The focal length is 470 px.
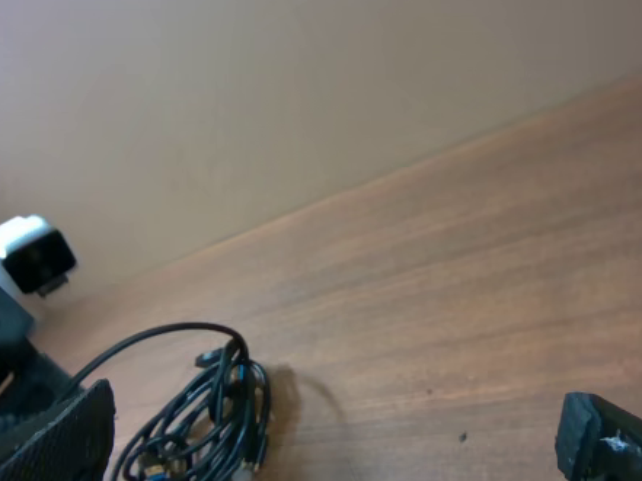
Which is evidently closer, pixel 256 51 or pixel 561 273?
pixel 561 273

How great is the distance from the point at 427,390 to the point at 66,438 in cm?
26.4

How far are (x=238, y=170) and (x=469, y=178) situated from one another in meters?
0.345

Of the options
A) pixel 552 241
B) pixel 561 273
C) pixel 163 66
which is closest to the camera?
pixel 561 273

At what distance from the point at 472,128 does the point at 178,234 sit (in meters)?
0.502

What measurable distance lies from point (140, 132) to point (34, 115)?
0.572 feet

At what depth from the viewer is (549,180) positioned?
1.378 ft

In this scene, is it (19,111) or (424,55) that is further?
(19,111)

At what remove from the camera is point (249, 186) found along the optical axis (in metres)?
0.712

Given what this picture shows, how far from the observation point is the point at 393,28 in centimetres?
53.3

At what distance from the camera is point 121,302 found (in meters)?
0.806

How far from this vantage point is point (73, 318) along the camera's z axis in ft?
2.895

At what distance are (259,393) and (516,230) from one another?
253 millimetres

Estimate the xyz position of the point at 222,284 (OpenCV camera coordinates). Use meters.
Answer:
(-0.131, 0.058, 0.638)

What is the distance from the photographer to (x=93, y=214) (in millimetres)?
826

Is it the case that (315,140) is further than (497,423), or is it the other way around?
(315,140)

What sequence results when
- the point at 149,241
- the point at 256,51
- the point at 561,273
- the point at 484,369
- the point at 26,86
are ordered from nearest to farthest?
1. the point at 484,369
2. the point at 561,273
3. the point at 256,51
4. the point at 26,86
5. the point at 149,241

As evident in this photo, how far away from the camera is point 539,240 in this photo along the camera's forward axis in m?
0.365

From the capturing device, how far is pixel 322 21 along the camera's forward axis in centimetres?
54.9

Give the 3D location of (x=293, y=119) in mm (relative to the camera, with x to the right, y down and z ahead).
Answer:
(-36, -160, 630)

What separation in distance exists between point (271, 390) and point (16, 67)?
61.3cm

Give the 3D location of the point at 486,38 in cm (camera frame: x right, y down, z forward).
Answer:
(18.4, -22.4, 51.3)

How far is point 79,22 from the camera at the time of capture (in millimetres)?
626
